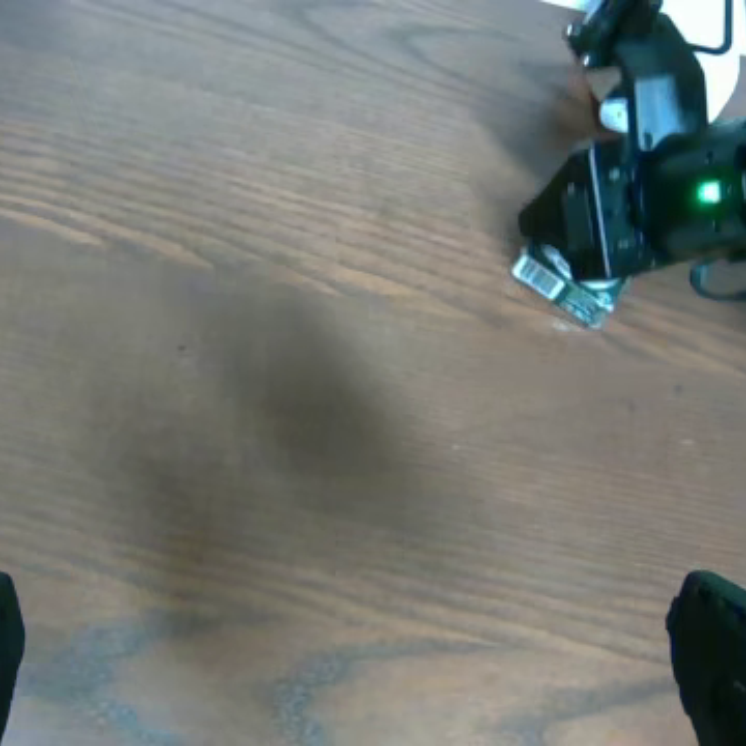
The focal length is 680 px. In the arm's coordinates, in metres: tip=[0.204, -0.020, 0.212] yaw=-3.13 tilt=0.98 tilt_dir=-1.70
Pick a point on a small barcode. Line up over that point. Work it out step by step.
Small barcode: pixel (531, 272)
Where the gripper would land: (231, 699)
Error right in the image ≈ 0.164 m
Error up in the image ≈ 0.244 m
Image right, in the arm's axes = (cos(yaw), sin(yaw)) = (cos(-3.13), sin(-3.13)) = (-1.000, -0.012)
Image up, in the arm's axes = (-sin(yaw), cos(yaw)) = (0.012, -1.000)
Move = error right × image right + error up × image up = 0.164 × (-1.000, -0.012) + 0.244 × (0.012, -1.000) = (-0.161, -0.246) m
Goal = tip + move = (0.204, -0.020) + (-0.161, -0.246) = (0.043, -0.266) m
Distance to move = √((-0.161)² + (-0.246)²) = 0.294 m
Lined up before the move (within 0.02 m)? 0.294 ≥ 0.02, so no
